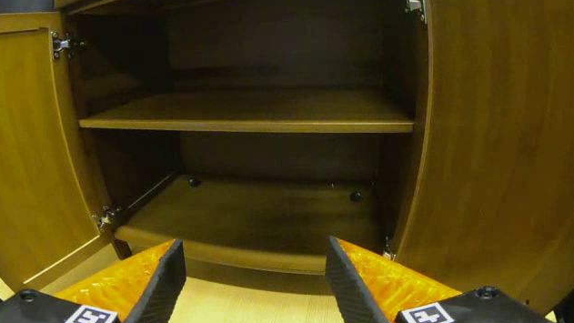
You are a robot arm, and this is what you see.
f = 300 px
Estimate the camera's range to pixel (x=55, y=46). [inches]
The depth is 12.6 inches.
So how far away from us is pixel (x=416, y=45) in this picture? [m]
Depth: 0.298 meters.
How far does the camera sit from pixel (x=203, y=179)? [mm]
755 millimeters.
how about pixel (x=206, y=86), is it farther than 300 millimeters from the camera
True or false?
true
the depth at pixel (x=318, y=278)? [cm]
It's about 55.2 centimeters away.
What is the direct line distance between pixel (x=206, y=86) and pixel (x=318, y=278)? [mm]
That's roughly 546 millimeters.
